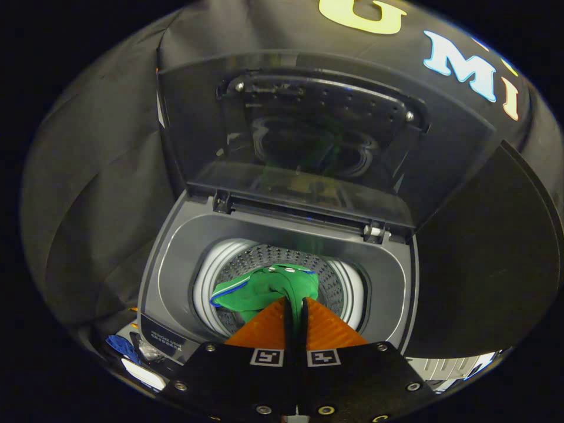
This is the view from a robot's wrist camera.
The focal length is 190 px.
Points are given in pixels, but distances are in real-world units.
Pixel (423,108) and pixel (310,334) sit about 22.4 cm from each other.
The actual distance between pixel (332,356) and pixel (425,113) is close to 22.1 cm.
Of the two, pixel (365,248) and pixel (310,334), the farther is pixel (365,248).
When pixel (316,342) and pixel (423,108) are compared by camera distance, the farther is pixel (423,108).
